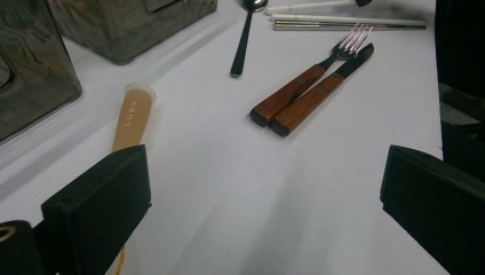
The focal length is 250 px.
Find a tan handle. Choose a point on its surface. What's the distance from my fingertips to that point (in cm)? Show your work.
Where the fingertips would meet: at (263, 154), depth ≈ 11.4 cm
Tan handle: at (130, 117), depth ≈ 15.4 cm
Ahead = object depth - fingertip depth = 15.4 - 11.4 = 4.0 cm
Right of the fingertips ≈ -7.9 cm
Down from the fingertips ≈ -2.0 cm
Distance = √(ahead² + right² + down²) = √(4.0² + (-7.9)² + (-2.0)²) = 9.1 cm
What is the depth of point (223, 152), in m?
0.168
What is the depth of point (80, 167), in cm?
14.5
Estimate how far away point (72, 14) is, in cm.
19.0
